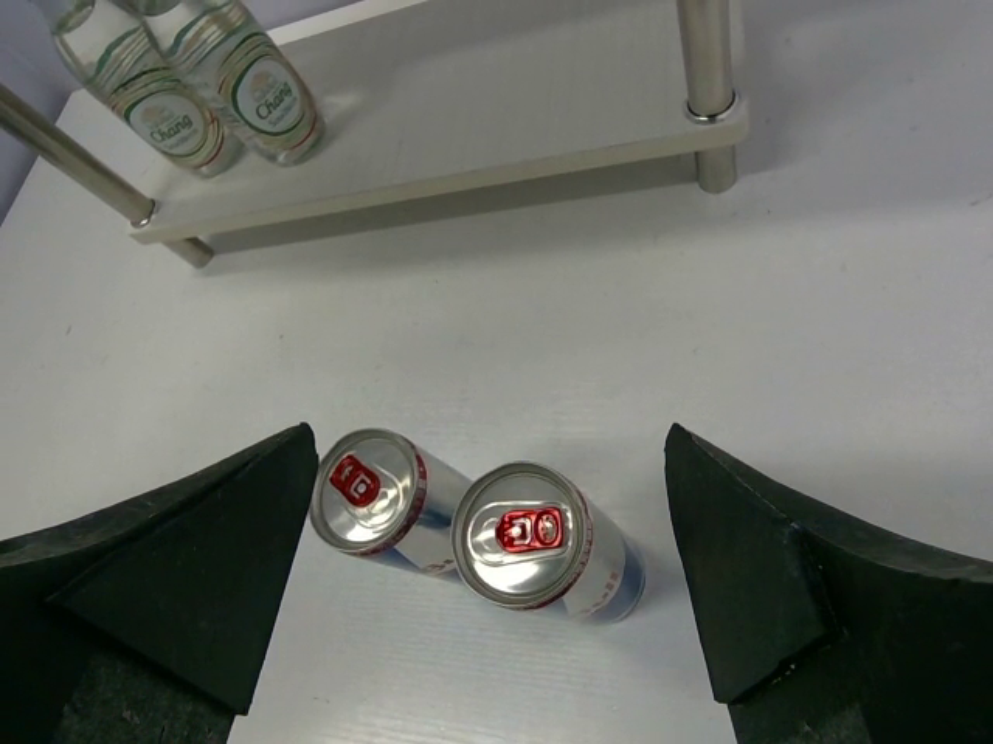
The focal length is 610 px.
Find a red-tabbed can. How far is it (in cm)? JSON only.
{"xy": [384, 502], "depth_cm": 24.4}
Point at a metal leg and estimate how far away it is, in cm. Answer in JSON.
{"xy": [719, 174], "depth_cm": 39.1}
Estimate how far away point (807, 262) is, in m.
0.363
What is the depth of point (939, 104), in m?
0.375
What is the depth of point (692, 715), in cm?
29.1
